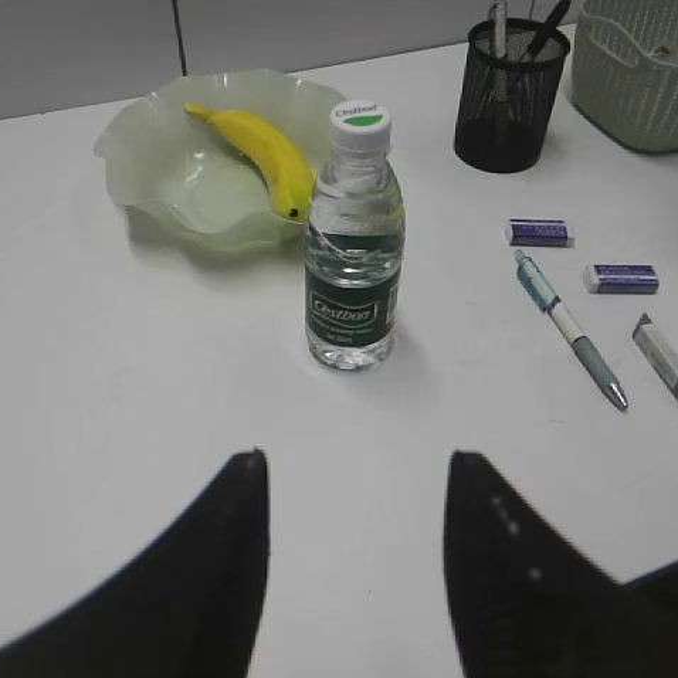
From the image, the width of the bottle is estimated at 0.055 metres.
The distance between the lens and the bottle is 0.375 metres.
